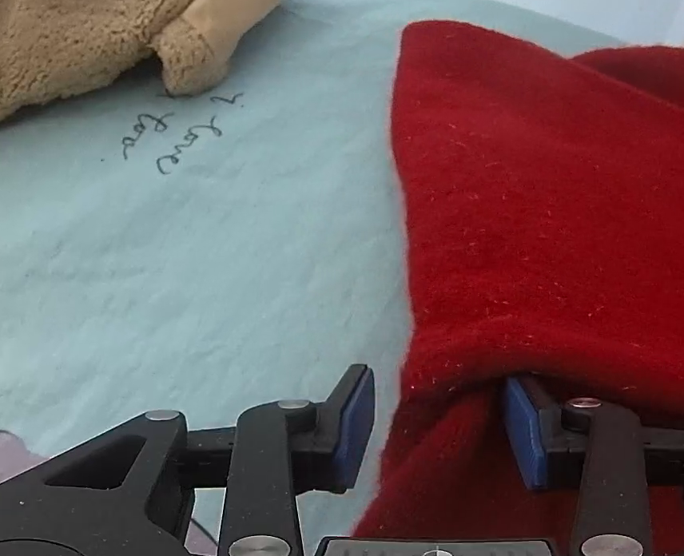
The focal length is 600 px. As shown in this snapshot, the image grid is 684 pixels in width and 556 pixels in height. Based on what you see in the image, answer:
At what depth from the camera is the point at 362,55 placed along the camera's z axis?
296 mm

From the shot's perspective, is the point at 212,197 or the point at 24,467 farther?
the point at 212,197

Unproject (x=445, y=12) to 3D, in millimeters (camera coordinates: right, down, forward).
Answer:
(57, -154, 324)

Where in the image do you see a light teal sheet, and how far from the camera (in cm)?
(114, 281), 21.9 cm

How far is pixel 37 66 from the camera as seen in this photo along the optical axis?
0.778 ft

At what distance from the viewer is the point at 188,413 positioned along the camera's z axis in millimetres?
193

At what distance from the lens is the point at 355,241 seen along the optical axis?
234mm

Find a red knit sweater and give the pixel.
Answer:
(674, 225)

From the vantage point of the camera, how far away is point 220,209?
0.239m

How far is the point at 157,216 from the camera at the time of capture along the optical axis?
9.28 inches

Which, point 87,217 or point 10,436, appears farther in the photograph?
point 87,217

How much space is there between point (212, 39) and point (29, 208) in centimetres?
11.2

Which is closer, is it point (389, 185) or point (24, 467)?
point (24, 467)

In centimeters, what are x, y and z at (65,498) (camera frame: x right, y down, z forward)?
(-3.8, 3.0, 7.2)

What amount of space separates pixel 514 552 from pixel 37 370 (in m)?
0.186

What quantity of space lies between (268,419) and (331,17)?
0.894 feet

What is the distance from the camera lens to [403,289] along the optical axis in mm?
222

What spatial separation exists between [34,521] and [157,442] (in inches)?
1.06

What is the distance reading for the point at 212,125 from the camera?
0.872ft
